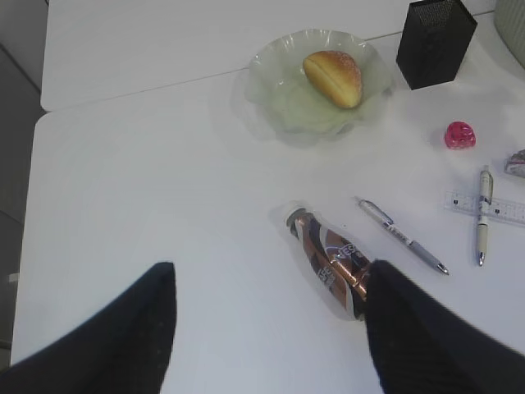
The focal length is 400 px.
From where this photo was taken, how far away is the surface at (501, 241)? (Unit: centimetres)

Somewhere near 50.6 cm.

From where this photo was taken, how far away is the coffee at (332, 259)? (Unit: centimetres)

Somewhere near 46.2 cm.

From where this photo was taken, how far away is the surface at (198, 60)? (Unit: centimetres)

Somewhere near 73.3 cm.

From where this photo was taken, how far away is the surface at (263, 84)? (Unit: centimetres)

Somewhere near 64.5 cm.

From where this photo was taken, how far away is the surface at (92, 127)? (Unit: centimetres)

Somewhere near 67.8 cm.

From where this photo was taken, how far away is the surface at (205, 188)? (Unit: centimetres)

Somewhere near 59.2 cm.

